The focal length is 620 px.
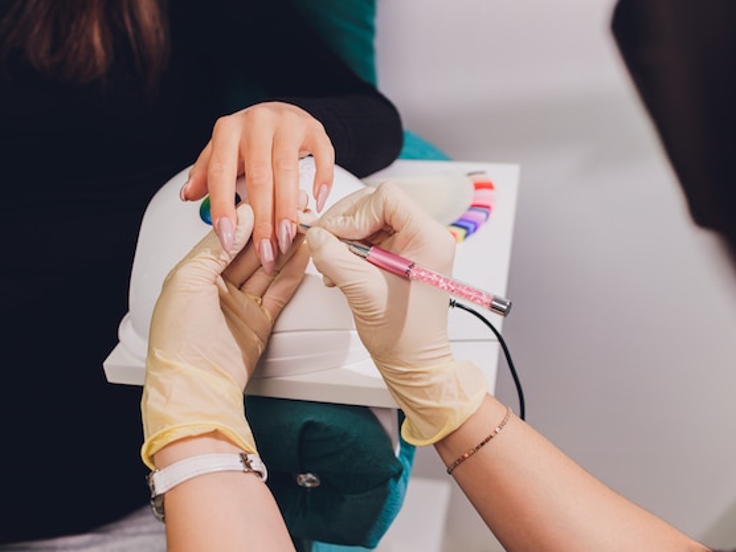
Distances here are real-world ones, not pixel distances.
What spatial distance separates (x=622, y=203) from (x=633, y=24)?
25 centimetres

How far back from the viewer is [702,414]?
101 cm

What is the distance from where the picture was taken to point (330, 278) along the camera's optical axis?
1.64 ft

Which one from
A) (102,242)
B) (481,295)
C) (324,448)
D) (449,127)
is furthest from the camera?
(449,127)

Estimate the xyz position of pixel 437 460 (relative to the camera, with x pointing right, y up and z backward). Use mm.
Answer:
(123, -324, -1090)

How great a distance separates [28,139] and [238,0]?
30cm

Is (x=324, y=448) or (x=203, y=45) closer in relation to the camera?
(x=324, y=448)

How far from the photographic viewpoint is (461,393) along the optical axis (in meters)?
0.52

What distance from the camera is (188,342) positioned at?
51 cm

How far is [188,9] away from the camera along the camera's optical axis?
0.77m

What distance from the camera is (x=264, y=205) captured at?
0.52 meters

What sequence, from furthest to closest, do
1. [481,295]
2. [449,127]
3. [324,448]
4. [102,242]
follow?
[449,127]
[102,242]
[324,448]
[481,295]

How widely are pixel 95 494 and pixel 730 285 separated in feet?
2.85

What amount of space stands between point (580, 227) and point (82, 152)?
0.71m

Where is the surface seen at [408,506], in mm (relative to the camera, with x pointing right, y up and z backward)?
(70, -401, -1078)

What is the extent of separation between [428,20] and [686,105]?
37 cm

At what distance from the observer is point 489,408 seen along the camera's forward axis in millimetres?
532

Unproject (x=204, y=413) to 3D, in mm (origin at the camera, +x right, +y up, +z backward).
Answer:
(-128, -108, -490)

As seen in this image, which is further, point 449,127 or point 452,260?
point 449,127

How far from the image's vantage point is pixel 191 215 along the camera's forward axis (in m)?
0.57

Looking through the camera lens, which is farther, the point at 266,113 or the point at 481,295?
the point at 266,113

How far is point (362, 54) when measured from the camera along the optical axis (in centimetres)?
86

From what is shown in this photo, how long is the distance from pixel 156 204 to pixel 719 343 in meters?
0.85
